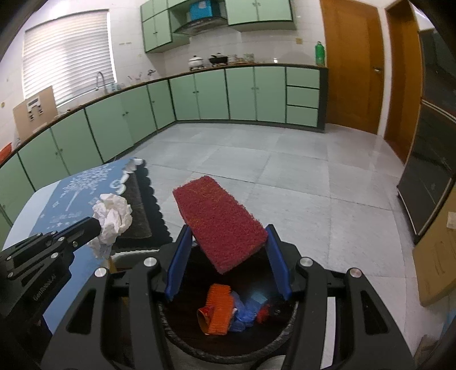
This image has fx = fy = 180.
Quick one: is the sponge near (227, 233) under 7 cm wide? -> Yes
From this vantage point, how far off is the white tissue near (113, 211)? -> 13.0 cm
From where this photo was taken, how far away is the sponge near (227, 233)? -> 11.0 cm
